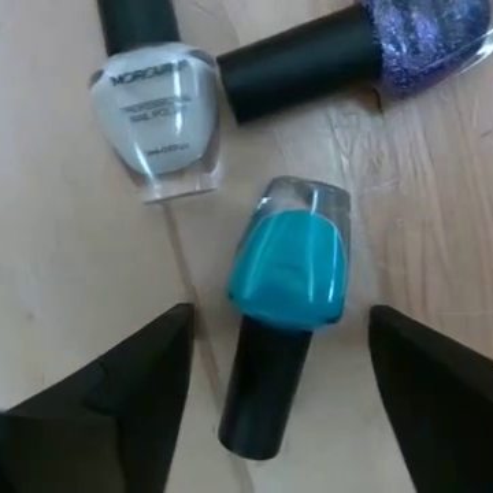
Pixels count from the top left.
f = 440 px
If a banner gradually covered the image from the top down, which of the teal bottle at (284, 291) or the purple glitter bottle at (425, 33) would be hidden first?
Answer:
The purple glitter bottle
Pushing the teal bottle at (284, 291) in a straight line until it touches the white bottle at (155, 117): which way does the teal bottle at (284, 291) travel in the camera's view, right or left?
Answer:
Left
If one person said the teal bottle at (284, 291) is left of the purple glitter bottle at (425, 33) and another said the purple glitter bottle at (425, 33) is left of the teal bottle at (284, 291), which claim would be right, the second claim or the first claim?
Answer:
The first claim
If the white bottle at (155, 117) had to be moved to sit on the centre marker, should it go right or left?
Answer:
Right
